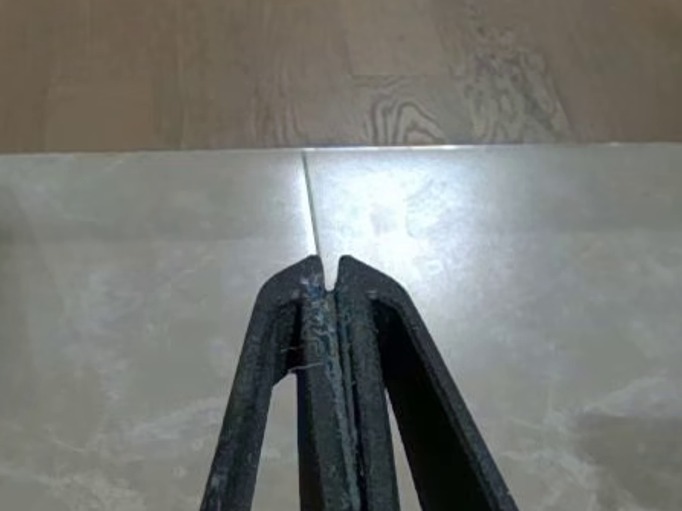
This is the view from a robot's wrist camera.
Determine whether the spot at (357, 63) or the spot at (139, 484) is closer to the camera.
=> The spot at (139, 484)
Where along the depth axis is the spot at (373, 72), counting from the camera?
=> 1.38 m
depth of the spot at (505, 5)
=> 1.54 m
I need to know which is nearer the camera, the spot at (360, 179) or the spot at (191, 0).
=> The spot at (360, 179)
depth of the spot at (595, 28)
=> 1.52 m
